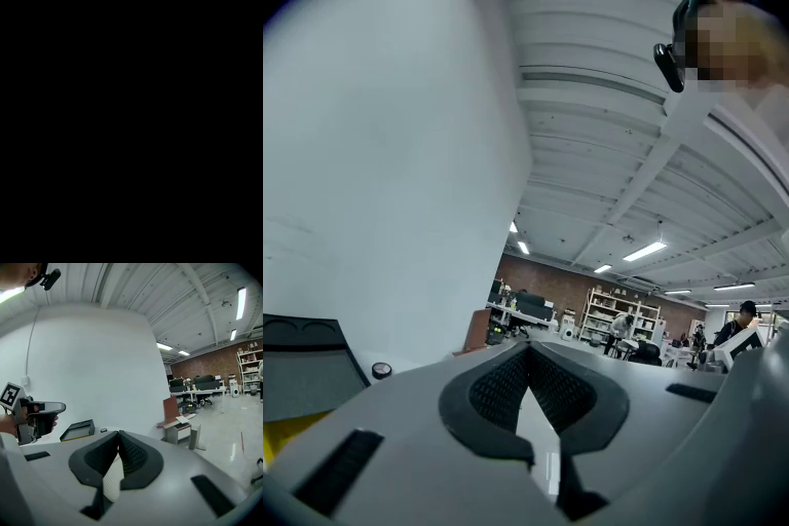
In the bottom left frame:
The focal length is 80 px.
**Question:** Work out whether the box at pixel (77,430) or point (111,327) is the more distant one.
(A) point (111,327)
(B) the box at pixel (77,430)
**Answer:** A

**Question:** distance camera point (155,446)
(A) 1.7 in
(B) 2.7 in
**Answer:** B

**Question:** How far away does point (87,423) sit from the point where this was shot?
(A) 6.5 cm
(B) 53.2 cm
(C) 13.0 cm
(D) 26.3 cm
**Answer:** B

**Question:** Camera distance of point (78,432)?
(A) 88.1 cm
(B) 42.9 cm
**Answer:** B

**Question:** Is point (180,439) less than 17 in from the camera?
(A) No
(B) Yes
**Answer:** A

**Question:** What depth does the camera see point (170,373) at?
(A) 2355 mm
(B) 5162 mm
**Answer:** B

